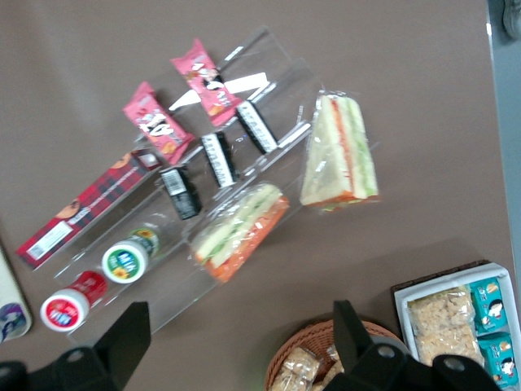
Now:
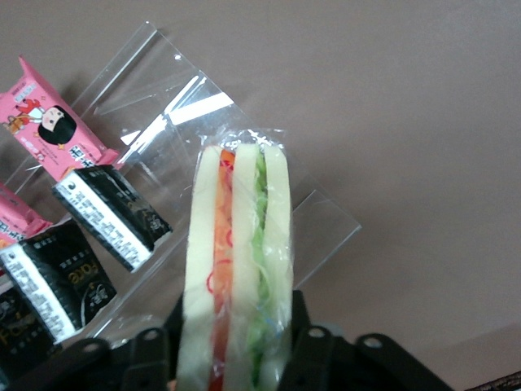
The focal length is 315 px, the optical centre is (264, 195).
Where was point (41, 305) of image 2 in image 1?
[218, 166]
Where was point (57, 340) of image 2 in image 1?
[221, 186]
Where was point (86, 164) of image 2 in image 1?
[225, 103]
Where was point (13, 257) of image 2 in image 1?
[209, 139]
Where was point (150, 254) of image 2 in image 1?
[277, 146]
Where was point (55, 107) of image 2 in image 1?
[215, 69]
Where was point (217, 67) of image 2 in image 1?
[297, 56]
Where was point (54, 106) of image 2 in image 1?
[214, 68]
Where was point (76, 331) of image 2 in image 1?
[231, 182]
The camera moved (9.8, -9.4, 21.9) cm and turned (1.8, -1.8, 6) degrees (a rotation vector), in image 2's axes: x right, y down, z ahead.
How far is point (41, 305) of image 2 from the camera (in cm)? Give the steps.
In image 1: (218, 166)
Lens distortion: small
With the camera's turn undone = (218, 166) rotated by (-1.8, 1.8, -6) degrees = (226, 180)
Parallax in x = 226 - 41 = 185 px
Pixels from centre = 226 - 264 = -38 px
Depth = (focal length * move right - pixels from centre * move ahead) / parallax = (315 * 9.8 - (-38) * 21.9) / 185 = (3087 - (-832.2)) / 185 = 3919.2 / 185 = 21.2 cm
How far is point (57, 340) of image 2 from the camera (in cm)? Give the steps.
In image 1: (221, 186)
Lens distortion: small
With the camera's turn undone = (221, 186) rotated by (-1.8, 1.8, -6) degrees = (231, 200)
Parallax in x = 231 - 57 = 174 px
Pixels from centre = 231 - 264 = -33 px
Depth = (focal length * move right - pixels from centre * move ahead) / parallax = (315 * 9.8 - (-33) * 21.9) / 174 = (3087 - (-722.7)) / 174 = 3809.7 / 174 = 21.9 cm
